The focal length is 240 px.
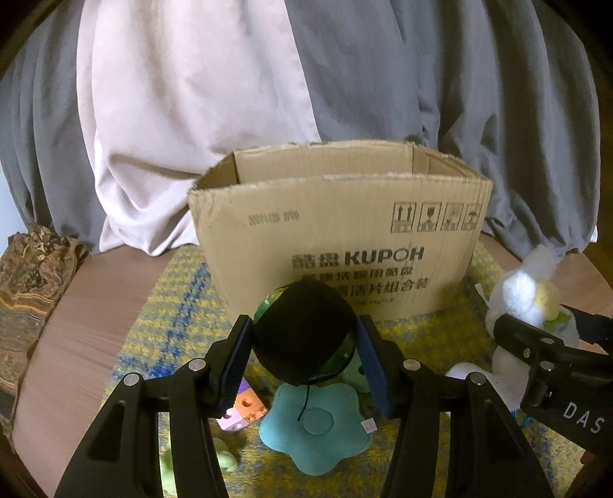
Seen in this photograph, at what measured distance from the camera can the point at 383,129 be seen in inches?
13.33

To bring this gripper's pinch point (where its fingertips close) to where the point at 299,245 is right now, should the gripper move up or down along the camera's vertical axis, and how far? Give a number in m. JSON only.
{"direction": "up", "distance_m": 0.045}

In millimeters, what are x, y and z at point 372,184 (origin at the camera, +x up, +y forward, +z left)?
(47, 136, -42)

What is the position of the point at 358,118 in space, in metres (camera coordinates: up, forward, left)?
(0.244, 0.347, -0.095)

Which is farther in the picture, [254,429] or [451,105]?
[451,105]

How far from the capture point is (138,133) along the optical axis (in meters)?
0.25

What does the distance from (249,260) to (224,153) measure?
0.996 ft

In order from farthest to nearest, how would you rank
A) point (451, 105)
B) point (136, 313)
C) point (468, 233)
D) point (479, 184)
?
point (451, 105)
point (136, 313)
point (468, 233)
point (479, 184)

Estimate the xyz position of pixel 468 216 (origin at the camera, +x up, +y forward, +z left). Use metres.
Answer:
(0.034, 0.150, -0.129)

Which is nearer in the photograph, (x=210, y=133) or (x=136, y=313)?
(x=136, y=313)

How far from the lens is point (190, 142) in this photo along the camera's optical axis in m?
0.33

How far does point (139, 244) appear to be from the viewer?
351 millimetres

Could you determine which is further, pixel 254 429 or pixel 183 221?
pixel 183 221

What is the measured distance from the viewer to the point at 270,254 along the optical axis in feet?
0.55

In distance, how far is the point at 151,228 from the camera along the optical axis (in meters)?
0.34

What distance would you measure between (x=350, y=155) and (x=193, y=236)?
0.29 meters

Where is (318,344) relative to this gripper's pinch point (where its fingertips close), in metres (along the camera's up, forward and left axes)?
(-0.005, -0.025, -0.007)

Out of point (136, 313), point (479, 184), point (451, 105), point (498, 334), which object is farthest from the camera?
point (451, 105)

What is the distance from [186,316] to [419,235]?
26.1 centimetres

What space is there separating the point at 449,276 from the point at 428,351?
0.07 m

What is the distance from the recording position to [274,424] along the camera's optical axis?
0.14m

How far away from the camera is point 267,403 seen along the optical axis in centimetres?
17.1

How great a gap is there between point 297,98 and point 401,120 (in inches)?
7.46

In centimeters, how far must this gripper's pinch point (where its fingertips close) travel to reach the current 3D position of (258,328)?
2.9

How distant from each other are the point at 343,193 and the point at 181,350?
0.22 metres

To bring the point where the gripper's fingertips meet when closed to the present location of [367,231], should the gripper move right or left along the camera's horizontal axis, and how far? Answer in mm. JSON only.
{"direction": "right", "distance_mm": 44}

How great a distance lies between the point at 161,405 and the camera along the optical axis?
0.06 meters
